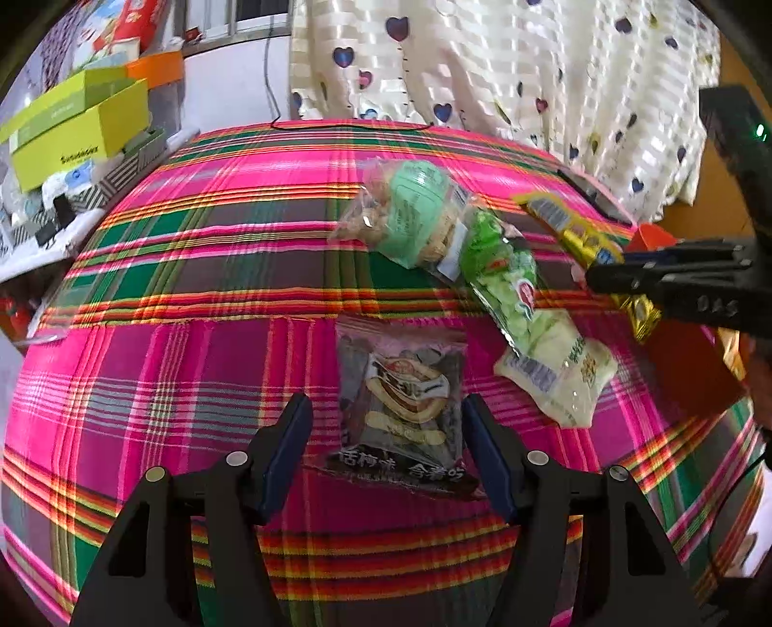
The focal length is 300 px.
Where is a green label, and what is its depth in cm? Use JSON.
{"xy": [419, 185], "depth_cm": 15.6}
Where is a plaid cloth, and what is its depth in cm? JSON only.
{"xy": [215, 281], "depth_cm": 16.8}
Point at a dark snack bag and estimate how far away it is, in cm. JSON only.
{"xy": [400, 399], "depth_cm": 10.1}
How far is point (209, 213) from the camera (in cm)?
21.6
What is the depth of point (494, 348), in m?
0.158
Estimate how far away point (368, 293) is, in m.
0.174
